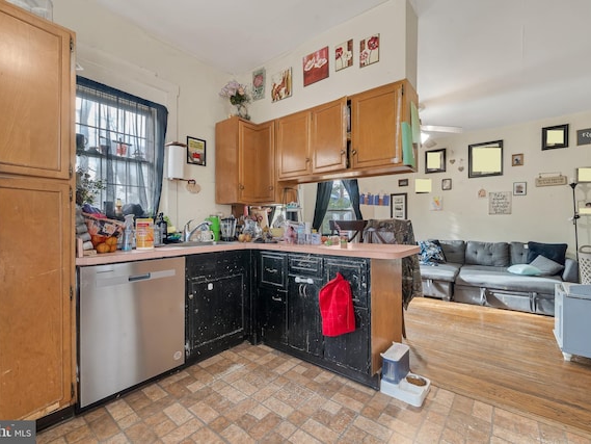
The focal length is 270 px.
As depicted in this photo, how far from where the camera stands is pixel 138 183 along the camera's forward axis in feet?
8.17

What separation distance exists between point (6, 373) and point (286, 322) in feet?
5.40

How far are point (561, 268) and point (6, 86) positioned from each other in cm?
577

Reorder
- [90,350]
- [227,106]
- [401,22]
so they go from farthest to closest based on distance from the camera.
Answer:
[227,106], [401,22], [90,350]

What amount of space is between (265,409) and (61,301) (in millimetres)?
1326

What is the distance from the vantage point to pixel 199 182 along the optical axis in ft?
9.78

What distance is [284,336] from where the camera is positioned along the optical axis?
2.30m

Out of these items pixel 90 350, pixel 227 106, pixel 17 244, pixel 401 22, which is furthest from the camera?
pixel 227 106

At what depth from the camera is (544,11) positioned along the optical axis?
7.28 ft

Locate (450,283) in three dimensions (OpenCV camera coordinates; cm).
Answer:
(232, 92, 404)

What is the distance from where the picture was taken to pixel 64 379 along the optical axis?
1.51 m

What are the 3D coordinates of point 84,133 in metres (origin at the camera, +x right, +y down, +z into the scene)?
(-1.68, -0.70, 2.15)

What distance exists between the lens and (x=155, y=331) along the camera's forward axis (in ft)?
6.15

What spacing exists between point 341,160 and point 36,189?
2.09m

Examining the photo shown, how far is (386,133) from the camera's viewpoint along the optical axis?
7.33ft

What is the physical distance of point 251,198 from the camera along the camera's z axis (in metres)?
3.03

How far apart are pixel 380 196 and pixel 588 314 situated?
12.7ft

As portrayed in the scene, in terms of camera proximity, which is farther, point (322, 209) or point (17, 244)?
point (322, 209)

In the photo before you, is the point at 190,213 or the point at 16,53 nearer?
the point at 16,53

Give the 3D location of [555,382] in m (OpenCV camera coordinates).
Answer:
(1.91, 1.17, 1.98)

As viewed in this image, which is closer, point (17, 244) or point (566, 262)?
point (17, 244)

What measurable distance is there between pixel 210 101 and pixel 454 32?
2548 millimetres

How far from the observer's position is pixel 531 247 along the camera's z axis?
13.7 ft
